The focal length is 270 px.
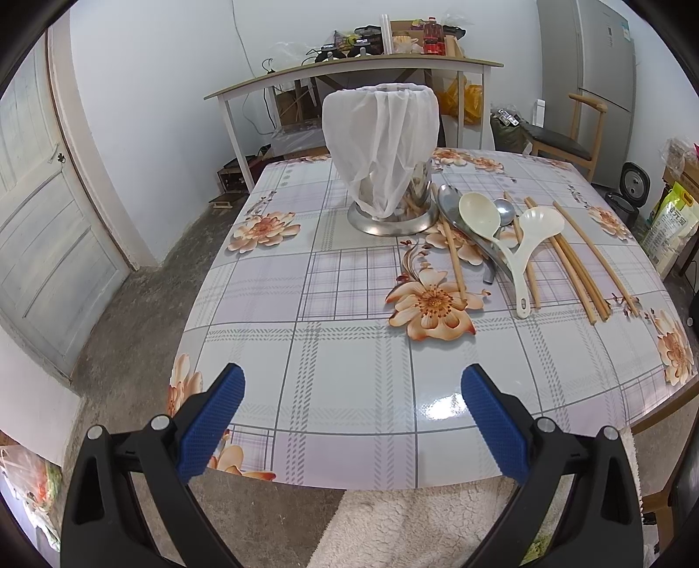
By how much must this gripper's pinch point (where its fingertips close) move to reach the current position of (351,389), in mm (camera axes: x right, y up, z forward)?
(2, -34, 55)

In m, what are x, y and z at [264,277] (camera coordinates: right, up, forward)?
(-0.094, 0.018, 0.286)

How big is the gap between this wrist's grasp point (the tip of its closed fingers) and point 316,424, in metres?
0.07

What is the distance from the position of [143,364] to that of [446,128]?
6.962ft

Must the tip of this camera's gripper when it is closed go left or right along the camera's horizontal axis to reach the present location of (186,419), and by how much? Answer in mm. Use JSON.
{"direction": "left", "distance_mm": 50}

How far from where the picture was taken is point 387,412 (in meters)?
0.17

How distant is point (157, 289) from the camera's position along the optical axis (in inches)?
42.92

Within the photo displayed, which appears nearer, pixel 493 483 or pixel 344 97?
pixel 493 483

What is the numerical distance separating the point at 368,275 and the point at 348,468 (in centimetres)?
17.8

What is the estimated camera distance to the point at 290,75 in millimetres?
761

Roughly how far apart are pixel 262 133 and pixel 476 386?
8.287ft

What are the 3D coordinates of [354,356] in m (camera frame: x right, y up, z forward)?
(0.003, -0.048, 0.205)

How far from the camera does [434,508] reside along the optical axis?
0.442 ft

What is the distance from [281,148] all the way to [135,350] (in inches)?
44.53

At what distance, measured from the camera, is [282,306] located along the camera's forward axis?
0.831 ft

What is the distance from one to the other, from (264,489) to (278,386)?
542 mm

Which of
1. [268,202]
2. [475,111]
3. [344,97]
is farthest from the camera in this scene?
[475,111]

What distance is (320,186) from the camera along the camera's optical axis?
0.43m

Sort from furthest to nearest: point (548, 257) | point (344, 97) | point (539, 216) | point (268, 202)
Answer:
point (268, 202) → point (539, 216) → point (548, 257) → point (344, 97)

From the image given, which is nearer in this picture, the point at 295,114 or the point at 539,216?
the point at 539,216

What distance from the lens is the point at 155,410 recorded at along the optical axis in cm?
66.6

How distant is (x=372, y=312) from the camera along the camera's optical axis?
23.5 cm

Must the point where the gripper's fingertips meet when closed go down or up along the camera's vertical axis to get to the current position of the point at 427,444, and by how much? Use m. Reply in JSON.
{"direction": "down", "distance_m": 0.063}

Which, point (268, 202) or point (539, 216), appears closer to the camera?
point (539, 216)

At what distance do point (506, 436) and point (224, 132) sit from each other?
221.5 centimetres

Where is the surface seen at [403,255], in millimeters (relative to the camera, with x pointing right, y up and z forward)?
(57, 41, 281)

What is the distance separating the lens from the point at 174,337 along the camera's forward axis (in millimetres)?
875
